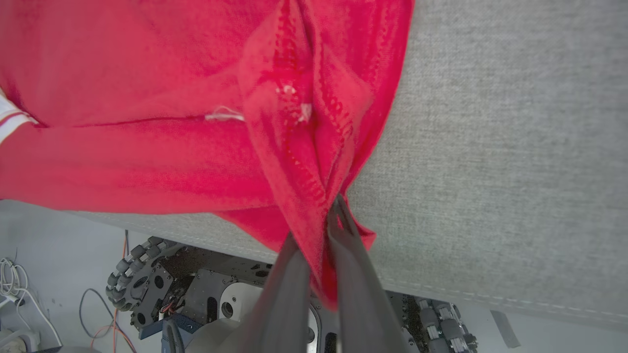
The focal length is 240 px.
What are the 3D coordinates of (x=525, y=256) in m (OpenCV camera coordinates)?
(0.091, 0.035, 0.100)

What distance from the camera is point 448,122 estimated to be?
0.102 metres

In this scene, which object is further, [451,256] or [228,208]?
[228,208]

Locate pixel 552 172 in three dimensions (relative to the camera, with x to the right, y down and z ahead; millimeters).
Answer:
(95, -1, 92)

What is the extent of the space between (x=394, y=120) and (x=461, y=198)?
0.045 m

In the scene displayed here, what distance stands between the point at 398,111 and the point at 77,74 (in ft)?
0.708

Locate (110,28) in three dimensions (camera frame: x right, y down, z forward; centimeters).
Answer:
(-12.7, -9.2, 14.5)

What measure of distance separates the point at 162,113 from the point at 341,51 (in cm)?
10.7

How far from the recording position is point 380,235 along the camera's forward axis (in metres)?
0.119

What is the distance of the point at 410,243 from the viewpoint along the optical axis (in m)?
0.115

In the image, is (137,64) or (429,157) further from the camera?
(137,64)

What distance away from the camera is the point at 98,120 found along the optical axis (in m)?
0.158

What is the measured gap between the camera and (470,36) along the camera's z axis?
96mm

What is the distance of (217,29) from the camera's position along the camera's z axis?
0.408ft

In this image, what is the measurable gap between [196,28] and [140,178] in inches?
3.81

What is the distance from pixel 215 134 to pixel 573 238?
0.168 meters

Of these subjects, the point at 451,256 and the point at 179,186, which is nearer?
the point at 451,256

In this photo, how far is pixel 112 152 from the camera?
0.155m

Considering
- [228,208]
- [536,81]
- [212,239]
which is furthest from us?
[212,239]

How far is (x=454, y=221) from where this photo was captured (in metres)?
0.107

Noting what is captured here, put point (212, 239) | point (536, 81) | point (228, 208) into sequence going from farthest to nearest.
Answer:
1. point (212, 239)
2. point (228, 208)
3. point (536, 81)

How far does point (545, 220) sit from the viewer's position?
0.311 feet

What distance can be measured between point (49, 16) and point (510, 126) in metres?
0.298
